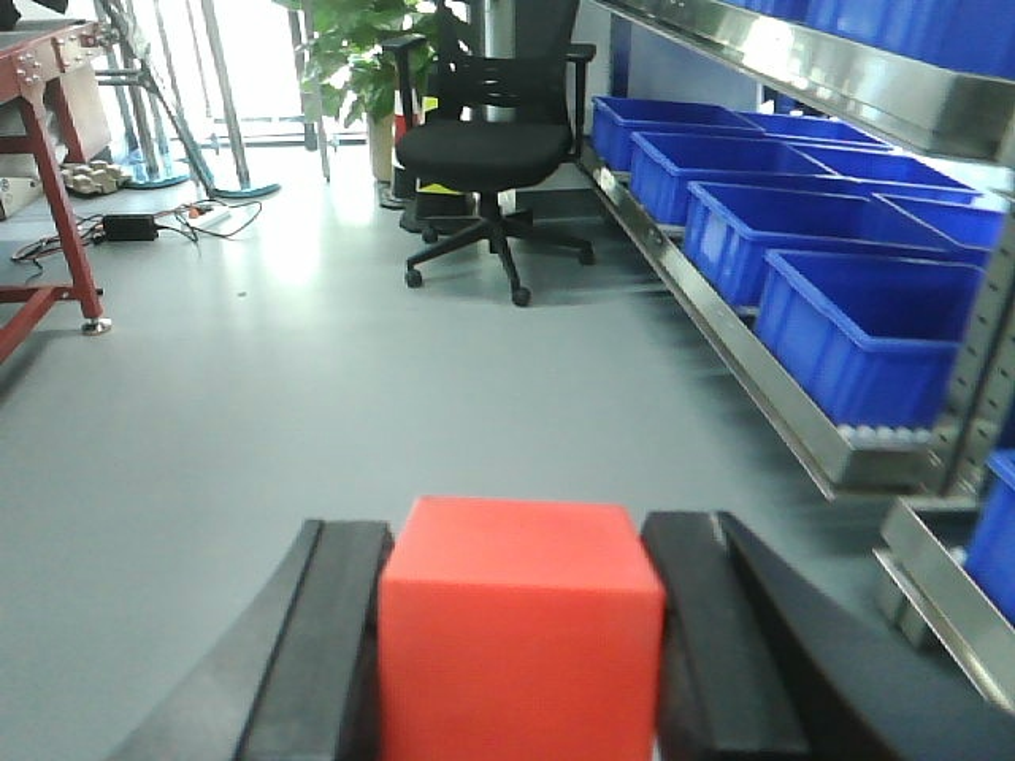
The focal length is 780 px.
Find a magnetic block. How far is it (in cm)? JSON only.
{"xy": [519, 619], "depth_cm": 8.9}
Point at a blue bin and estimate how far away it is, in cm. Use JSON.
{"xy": [879, 341], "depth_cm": 122.5}
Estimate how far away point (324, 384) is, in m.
2.060
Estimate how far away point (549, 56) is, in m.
2.577
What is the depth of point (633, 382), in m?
2.052
